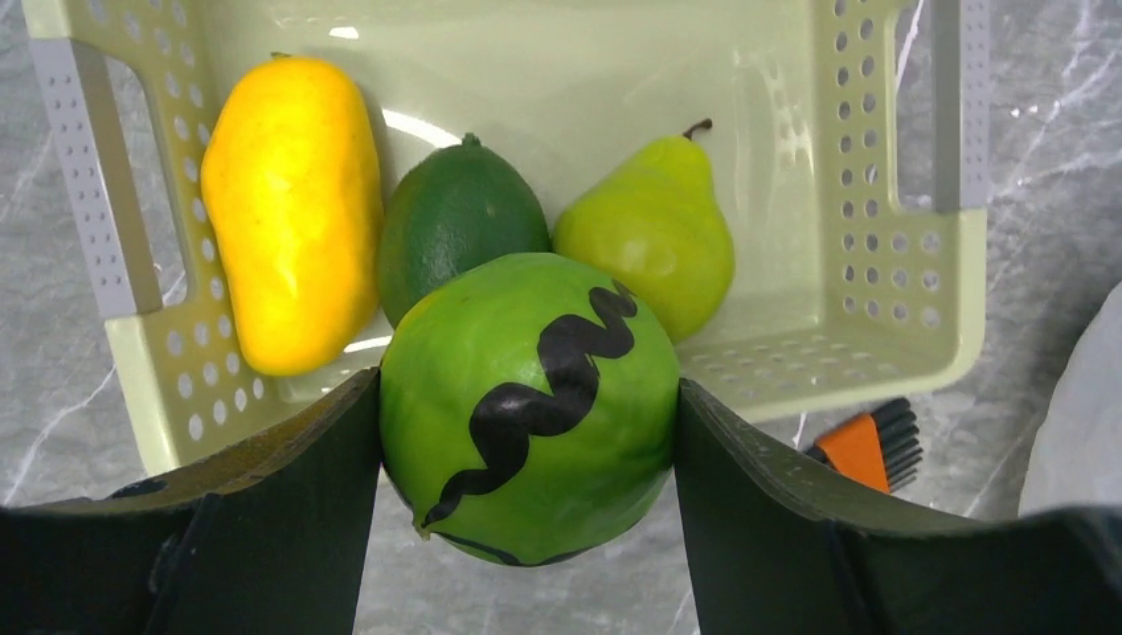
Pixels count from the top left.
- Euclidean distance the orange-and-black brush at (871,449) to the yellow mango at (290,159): 30.3 cm
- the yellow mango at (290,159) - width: 6.0 cm
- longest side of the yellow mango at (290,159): 11.0 cm
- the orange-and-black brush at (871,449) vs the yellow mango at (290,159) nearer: the yellow mango
